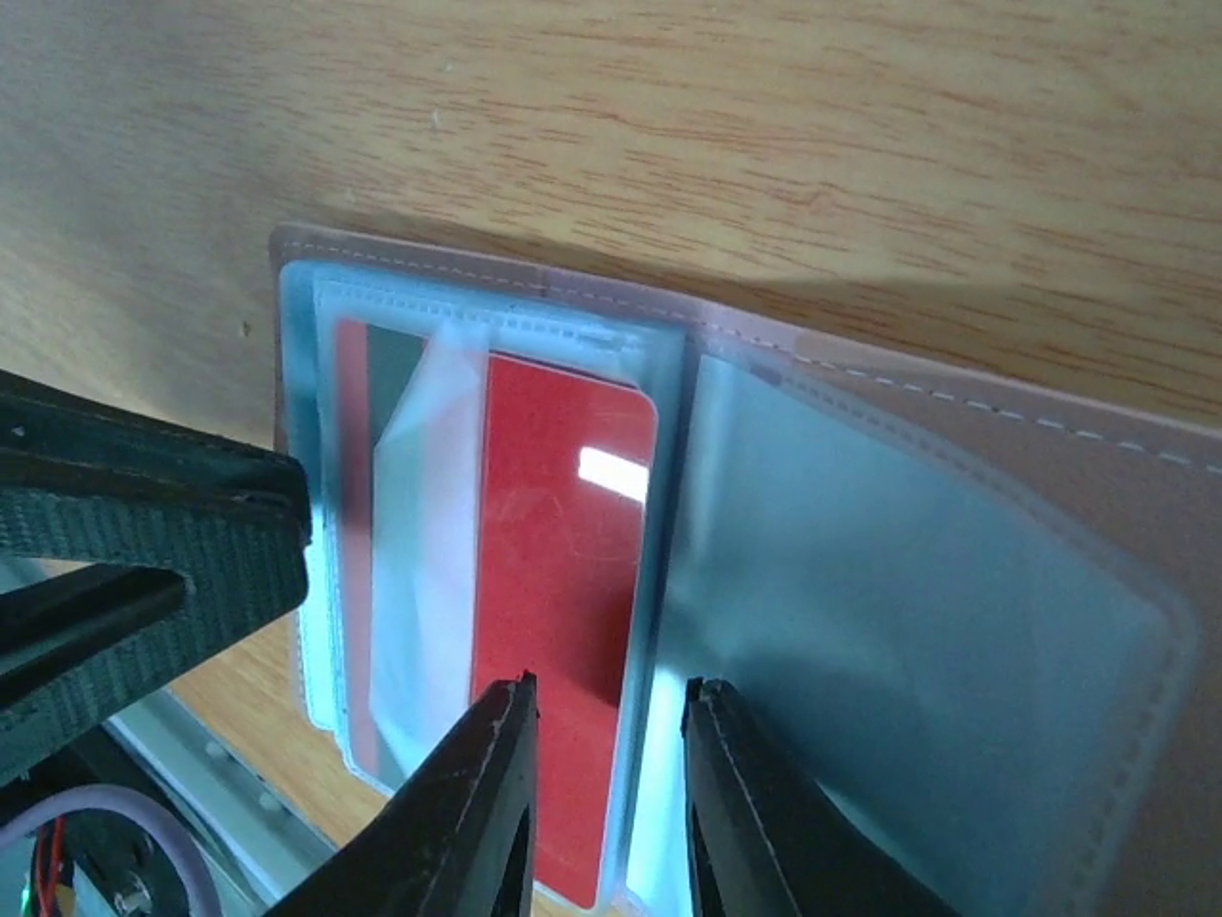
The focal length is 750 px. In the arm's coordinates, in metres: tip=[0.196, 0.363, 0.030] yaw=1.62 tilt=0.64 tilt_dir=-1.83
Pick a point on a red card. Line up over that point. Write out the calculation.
Red card: pixel (569, 438)
Where the gripper would land: (649, 686)
Error right in the picture ≈ -0.010 m
Error up in the picture ≈ 0.034 m
Picture right, in the arm's axes = (cos(yaw), sin(yaw)) = (cos(1.62), sin(1.62)) = (-0.049, 0.999)
Picture up, in the arm's axes = (-sin(yaw), cos(yaw)) = (-0.999, -0.049)
Move = error right · picture right + error up · picture up = -0.010 · (-0.049, 0.999) + 0.034 · (-0.999, -0.049) = (-0.033, -0.012) m
Goal = tip + move = (0.196, 0.363) + (-0.033, -0.012) = (0.163, 0.351) m
Length of the move = √((-0.033)² + (-0.012)²) = 0.035 m
Lined up before the move (within 0.02 m)? 0.035 ≥ 0.02, so no
